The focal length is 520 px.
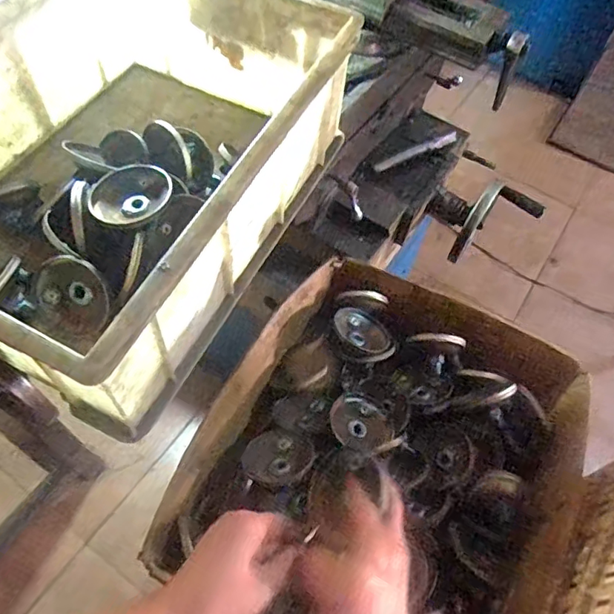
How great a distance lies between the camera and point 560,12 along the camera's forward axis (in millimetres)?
2059

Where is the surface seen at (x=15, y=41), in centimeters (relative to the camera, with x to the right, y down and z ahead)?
(-30.9, -28.3, 55.6)

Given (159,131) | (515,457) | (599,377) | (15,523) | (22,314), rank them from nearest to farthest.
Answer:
1. (22,314)
2. (159,131)
3. (515,457)
4. (15,523)
5. (599,377)

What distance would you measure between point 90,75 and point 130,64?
0.068m

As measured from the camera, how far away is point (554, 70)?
2173 mm

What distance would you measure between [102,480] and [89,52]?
1043 millimetres

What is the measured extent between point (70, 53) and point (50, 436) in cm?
98.1

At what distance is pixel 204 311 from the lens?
501 millimetres

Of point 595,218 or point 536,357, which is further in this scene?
point 595,218

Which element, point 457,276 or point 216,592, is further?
point 457,276

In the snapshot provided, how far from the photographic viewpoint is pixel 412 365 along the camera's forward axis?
26.87 inches

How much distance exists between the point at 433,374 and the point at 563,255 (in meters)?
1.368

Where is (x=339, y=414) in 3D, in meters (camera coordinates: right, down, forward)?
(0.039, 0.129, 0.629)

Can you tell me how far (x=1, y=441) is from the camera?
1.352m

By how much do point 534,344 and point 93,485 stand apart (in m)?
1.126

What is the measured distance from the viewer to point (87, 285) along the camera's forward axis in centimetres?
51.2

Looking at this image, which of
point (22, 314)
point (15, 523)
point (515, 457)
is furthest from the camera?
point (15, 523)

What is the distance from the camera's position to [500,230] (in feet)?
5.952

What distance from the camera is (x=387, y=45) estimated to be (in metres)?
0.759

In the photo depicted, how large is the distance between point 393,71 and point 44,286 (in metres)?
0.583

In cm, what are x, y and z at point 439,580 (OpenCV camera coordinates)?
(14.3, 29.4, 56.4)

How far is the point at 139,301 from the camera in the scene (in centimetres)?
35.3

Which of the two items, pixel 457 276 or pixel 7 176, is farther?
pixel 457 276
